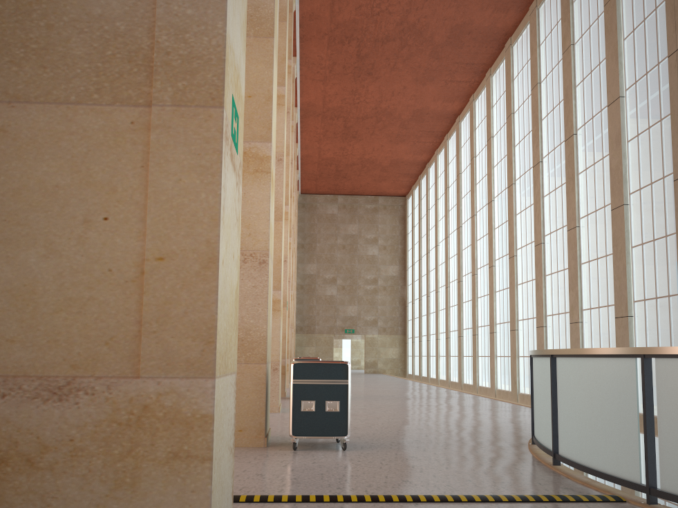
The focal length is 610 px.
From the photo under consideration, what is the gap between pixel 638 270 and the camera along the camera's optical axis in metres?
18.5

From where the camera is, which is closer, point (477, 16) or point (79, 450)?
point (79, 450)

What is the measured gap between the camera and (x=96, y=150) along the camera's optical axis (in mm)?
4695

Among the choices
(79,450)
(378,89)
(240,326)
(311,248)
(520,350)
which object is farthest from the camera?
(311,248)

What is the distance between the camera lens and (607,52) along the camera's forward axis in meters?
20.8

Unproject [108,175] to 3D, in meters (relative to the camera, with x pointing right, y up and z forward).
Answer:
(-1.74, 0.59, 4.67)

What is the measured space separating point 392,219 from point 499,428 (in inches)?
1848

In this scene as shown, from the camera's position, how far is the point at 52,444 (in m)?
4.29

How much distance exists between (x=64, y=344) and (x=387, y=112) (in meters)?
37.3

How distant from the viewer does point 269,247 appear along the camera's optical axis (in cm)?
1141

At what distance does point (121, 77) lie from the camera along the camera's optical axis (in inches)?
189

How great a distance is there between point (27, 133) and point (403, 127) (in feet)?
129

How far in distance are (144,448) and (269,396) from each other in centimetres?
770

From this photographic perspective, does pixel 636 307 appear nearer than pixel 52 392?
No

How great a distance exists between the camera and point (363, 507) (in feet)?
21.2

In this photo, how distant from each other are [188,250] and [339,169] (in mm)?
48162

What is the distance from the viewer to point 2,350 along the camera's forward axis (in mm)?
4408

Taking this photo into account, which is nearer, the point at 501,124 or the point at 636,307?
the point at 636,307

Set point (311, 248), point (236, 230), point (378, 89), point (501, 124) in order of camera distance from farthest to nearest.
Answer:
point (311, 248)
point (378, 89)
point (501, 124)
point (236, 230)

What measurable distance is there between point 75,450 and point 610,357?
616 cm

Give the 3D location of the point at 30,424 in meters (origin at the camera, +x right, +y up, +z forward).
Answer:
(-2.21, -1.22, 4.30)

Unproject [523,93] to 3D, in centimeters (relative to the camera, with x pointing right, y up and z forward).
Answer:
(857, 744, 2898)

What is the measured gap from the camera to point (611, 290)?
20069 millimetres
